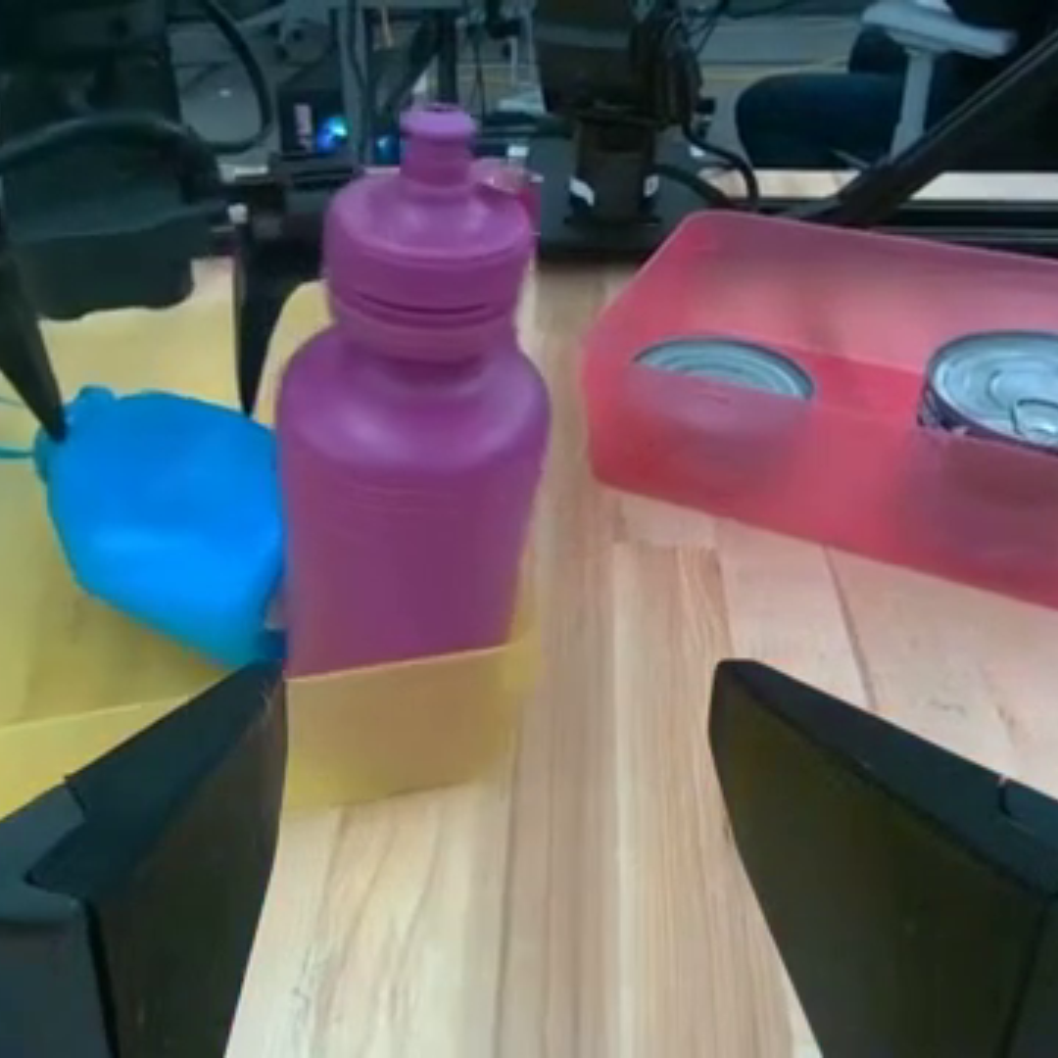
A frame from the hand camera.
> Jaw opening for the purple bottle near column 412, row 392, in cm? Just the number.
6.9
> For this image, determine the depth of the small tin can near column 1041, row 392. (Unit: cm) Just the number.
36.6
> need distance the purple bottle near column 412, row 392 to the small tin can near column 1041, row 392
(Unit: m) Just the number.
0.276
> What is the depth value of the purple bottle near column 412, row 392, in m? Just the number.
0.236
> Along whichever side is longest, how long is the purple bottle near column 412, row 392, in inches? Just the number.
5.3
